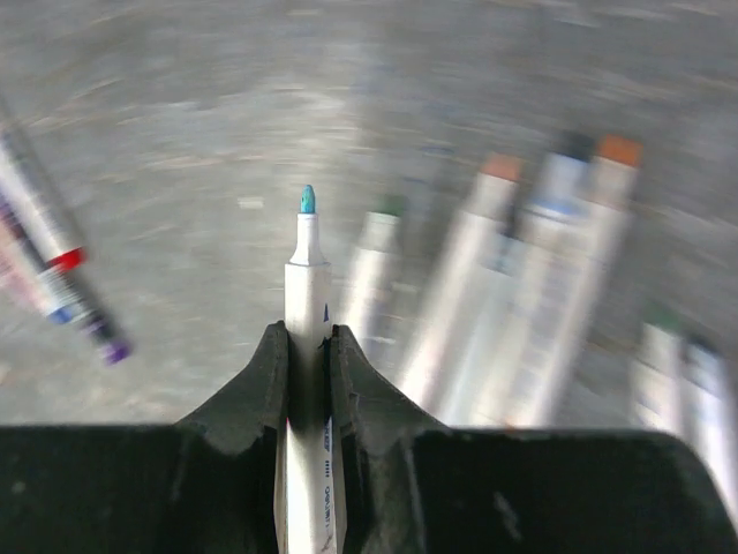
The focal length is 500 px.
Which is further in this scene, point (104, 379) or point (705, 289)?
point (104, 379)

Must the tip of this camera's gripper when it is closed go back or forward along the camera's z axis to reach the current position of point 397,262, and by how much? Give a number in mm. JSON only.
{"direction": "forward", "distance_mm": 48}

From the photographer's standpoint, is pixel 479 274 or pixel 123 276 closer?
pixel 479 274

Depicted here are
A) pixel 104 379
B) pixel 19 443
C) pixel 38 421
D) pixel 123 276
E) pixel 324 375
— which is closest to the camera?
pixel 19 443

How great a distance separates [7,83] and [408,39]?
19.3 centimetres

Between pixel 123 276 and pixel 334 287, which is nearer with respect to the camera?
pixel 334 287

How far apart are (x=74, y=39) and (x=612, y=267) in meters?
0.236

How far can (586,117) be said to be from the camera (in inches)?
6.56

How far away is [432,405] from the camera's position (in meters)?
0.202

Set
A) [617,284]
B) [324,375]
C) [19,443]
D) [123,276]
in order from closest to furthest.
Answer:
[19,443] < [324,375] < [617,284] < [123,276]

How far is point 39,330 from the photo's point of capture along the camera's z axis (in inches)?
10.24

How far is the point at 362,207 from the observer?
193mm

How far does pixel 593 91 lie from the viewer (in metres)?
0.164

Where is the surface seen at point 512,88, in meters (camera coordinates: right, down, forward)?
(0.047, -0.062, 0.170)

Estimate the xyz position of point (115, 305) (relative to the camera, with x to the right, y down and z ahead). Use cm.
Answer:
(-12.8, 1.4, 24.0)

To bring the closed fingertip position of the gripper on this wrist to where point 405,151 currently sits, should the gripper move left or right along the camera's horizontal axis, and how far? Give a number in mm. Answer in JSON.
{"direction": "right", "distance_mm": 30}

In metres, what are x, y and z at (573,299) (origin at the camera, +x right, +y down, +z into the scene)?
(0.068, 0.008, 0.174)

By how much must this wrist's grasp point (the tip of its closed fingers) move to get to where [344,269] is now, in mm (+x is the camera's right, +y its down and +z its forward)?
(7, -20, 54)

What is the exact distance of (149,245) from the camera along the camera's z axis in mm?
225

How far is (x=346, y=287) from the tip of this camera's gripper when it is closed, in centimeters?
5.8

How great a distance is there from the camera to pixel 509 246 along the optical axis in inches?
7.08

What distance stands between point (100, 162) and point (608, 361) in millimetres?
227

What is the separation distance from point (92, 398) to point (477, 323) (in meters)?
0.214

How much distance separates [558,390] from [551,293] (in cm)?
4.0

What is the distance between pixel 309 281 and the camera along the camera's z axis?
13.1 centimetres

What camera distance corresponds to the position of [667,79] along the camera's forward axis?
15.9 cm

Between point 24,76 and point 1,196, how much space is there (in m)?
0.061
